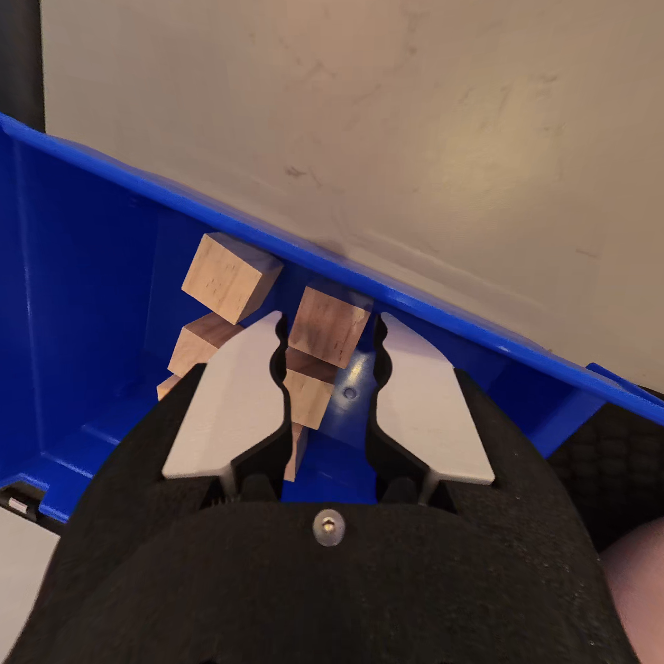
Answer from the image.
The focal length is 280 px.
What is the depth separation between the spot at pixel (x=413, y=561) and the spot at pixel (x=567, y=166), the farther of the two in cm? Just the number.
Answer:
10.0
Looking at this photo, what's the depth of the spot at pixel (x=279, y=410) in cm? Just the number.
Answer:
7.6
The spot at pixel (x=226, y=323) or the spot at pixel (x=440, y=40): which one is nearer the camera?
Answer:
spot at pixel (x=440, y=40)
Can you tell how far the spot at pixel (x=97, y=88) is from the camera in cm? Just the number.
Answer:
17.4
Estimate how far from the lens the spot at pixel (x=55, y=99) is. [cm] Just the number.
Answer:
18.1
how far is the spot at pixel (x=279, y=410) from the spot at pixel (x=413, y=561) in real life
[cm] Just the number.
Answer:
4.4
